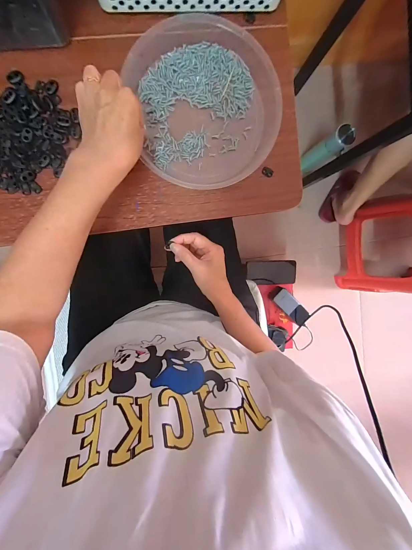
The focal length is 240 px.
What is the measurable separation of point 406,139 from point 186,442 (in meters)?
0.815

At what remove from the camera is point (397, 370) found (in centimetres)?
170.2

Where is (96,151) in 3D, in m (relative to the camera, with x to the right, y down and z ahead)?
(-0.121, -0.135, 0.262)

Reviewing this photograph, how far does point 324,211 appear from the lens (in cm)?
95.1

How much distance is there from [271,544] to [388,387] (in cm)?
219.5

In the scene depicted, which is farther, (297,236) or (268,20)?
(297,236)

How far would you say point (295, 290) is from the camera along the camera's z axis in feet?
3.433

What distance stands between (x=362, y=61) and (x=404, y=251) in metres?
0.743

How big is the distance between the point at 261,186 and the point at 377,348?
75.79 inches

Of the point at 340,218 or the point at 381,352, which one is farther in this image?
the point at 381,352

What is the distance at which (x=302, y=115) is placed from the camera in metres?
0.911

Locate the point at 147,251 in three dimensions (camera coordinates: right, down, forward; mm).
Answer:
(-128, -50, 516)

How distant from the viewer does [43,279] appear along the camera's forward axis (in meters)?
0.259

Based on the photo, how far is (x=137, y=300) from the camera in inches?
19.52

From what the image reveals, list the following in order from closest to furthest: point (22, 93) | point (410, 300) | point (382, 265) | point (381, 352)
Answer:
point (22, 93), point (382, 265), point (410, 300), point (381, 352)

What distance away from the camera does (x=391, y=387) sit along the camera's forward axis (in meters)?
1.751

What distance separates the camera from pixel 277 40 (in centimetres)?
38.8

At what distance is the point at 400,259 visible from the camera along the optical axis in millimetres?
1054

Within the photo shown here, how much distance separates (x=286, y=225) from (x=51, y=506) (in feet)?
3.061

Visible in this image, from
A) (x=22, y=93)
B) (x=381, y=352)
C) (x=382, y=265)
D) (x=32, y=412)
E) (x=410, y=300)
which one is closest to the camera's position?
(x=32, y=412)

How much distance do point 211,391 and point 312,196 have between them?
894 mm

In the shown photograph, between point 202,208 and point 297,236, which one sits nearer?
point 202,208

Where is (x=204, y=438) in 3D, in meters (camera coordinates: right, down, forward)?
(-0.001, 0.139, 0.203)
